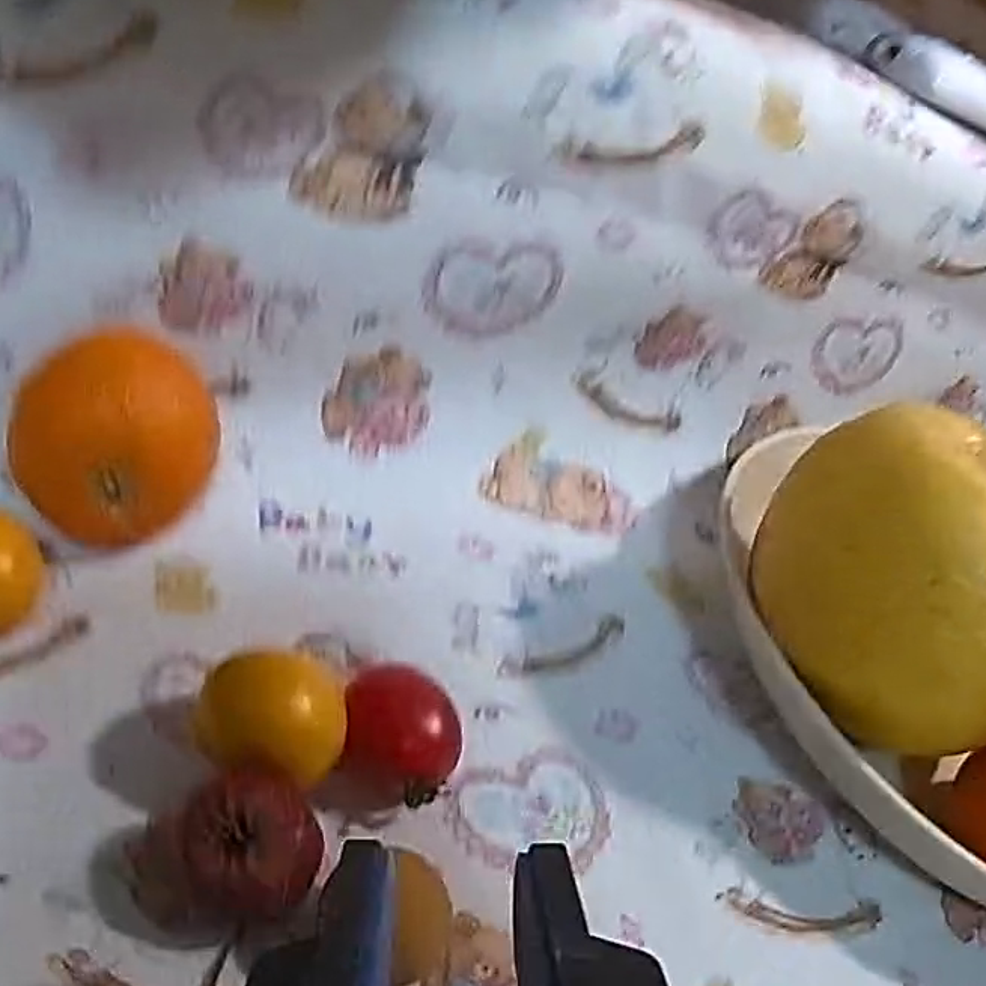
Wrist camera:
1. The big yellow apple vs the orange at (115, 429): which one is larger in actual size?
the big yellow apple
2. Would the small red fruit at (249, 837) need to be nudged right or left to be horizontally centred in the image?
right
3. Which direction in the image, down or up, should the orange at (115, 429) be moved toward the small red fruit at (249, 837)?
down
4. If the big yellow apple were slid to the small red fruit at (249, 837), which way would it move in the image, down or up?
down
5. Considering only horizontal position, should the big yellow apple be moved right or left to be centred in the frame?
left
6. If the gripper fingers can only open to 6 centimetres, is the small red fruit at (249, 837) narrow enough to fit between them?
yes
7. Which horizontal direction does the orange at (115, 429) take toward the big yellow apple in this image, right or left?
right
